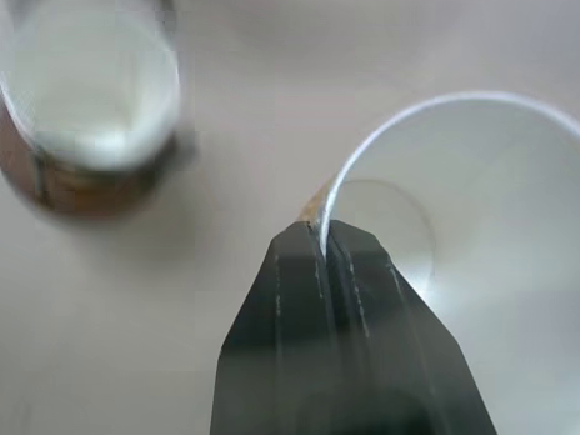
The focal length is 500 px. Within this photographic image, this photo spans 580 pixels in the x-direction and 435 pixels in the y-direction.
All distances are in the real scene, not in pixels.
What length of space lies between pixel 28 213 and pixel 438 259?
23.3 centimetres

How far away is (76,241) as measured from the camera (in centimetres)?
29.1

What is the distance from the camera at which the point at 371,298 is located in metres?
0.070

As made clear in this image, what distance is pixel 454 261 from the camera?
0.158 meters

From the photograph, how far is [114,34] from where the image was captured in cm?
21.9

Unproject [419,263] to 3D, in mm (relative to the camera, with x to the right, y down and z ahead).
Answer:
(41, 14, 161)

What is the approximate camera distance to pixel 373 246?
8.2cm

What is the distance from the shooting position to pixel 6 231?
0.904ft

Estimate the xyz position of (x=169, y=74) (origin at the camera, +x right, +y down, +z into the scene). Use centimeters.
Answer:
(-5.4, -6.5, 21.7)

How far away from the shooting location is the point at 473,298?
0.476 feet

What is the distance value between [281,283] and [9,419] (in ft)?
0.890

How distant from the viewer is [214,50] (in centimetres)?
34.1

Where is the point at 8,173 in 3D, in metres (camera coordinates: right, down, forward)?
(-0.163, -0.026, 0.276)

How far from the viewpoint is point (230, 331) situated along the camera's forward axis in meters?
0.068
